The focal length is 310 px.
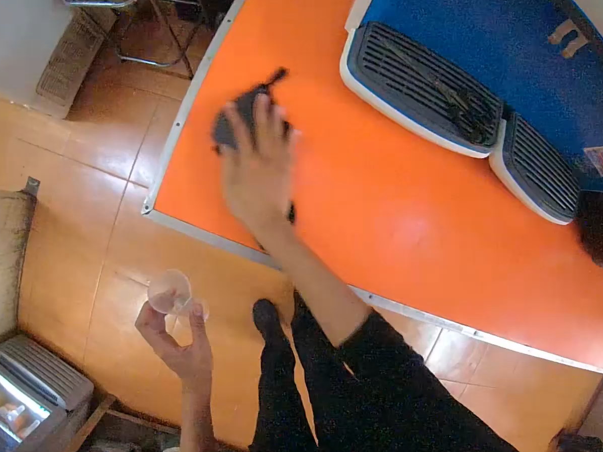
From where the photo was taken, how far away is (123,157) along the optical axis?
113.4 centimetres

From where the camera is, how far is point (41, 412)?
0.749m

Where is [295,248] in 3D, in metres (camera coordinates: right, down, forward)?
(-0.007, 0.027, 0.377)

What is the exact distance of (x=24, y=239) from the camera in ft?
3.368

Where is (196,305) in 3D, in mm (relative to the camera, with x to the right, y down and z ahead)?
(-132, 103, 372)

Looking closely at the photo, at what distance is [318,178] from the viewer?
41.9 centimetres

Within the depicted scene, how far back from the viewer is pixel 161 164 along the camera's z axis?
15.71 inches

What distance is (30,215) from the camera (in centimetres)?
105.4

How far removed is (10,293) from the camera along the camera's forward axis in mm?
964

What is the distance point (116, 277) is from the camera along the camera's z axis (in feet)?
3.807

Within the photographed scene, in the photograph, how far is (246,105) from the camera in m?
0.396

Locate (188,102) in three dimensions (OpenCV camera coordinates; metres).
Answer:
(-0.157, -0.179, 0.396)
